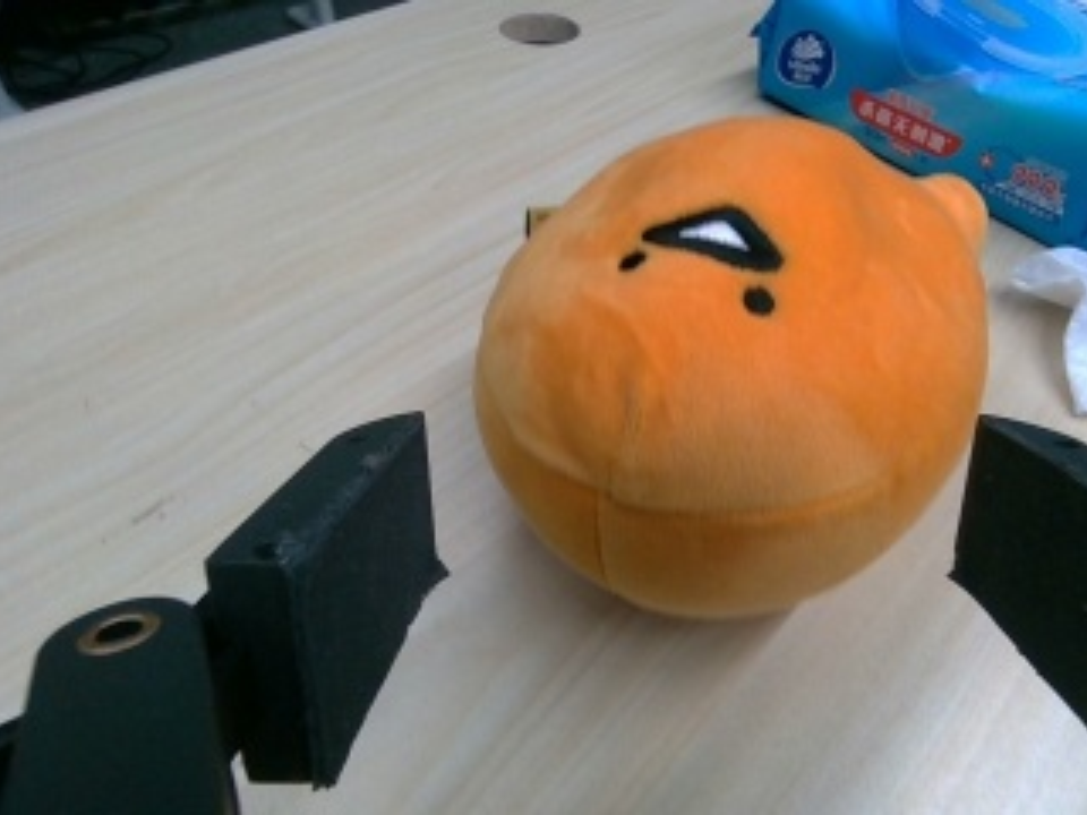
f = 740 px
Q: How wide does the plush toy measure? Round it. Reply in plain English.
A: The plush toy is approximately 0.11 metres in width.
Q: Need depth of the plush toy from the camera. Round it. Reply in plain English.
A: The distance between the lens and the plush toy is 0.13 metres.
